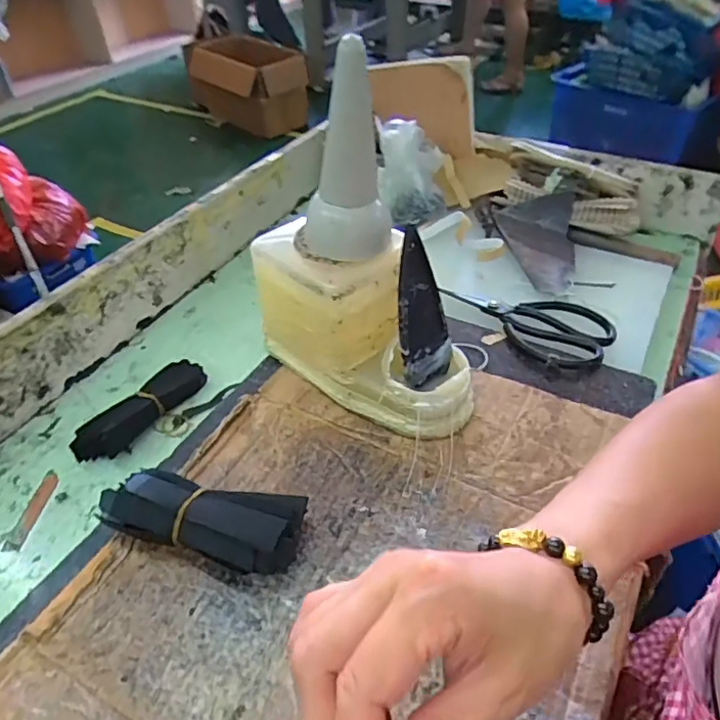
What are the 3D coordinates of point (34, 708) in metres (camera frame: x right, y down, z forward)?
(-0.190, 0.203, 0.343)

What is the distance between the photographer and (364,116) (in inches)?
16.65

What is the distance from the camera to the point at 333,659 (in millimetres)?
203

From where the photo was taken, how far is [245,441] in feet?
1.592

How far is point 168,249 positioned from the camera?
64.8cm

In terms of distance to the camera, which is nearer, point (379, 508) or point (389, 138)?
point (379, 508)

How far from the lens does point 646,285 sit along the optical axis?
2.118ft

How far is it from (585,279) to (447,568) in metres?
0.518

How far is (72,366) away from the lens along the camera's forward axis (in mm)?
589

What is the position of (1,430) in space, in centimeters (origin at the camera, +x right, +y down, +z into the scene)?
(-32.4, 6.3, 53.3)

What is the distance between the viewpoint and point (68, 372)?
0.587 metres

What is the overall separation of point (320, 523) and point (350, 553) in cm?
3.3

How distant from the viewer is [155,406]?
536 millimetres

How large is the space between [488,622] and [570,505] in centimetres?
10.8

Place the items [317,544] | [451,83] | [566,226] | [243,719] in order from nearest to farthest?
[243,719]
[317,544]
[566,226]
[451,83]

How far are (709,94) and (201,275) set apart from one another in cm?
215.8

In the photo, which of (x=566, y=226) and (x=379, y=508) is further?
(x=566, y=226)

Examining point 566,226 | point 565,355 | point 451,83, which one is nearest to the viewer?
point 565,355

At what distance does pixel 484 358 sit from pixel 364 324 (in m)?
0.138

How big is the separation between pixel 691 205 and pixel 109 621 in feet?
2.476

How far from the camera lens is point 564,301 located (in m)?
0.615

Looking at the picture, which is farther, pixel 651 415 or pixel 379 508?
pixel 379 508

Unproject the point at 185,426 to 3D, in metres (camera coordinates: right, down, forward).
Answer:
(-0.162, 0.062, 0.547)
